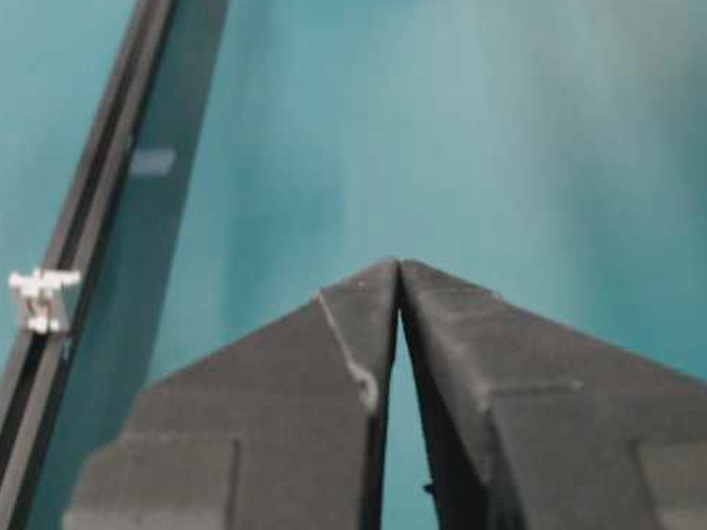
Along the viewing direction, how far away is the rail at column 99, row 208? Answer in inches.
16.6 inches from the camera.

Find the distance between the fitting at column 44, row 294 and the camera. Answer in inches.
Roughly 13.9 inches from the viewpoint.

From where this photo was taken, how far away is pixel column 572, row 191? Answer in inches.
Somewhere near 20.4 inches.

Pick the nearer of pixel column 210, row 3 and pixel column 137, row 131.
Pixel column 137, row 131 is in front.

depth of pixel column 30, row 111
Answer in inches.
The depth is 20.3 inches.

